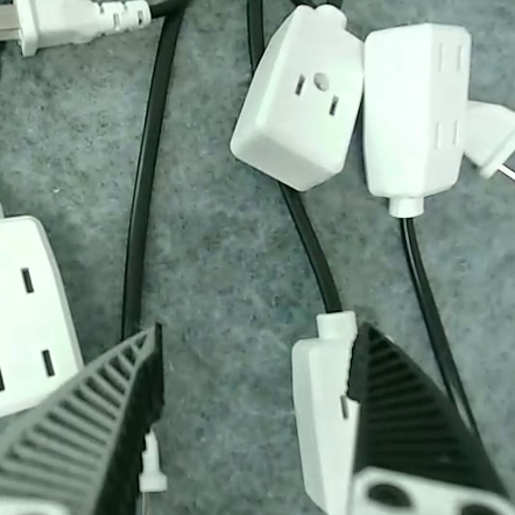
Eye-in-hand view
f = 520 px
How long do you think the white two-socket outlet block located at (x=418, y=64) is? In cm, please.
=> 5.7 cm
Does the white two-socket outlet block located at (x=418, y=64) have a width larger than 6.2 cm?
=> nope
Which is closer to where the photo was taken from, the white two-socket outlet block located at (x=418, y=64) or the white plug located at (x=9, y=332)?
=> the white plug
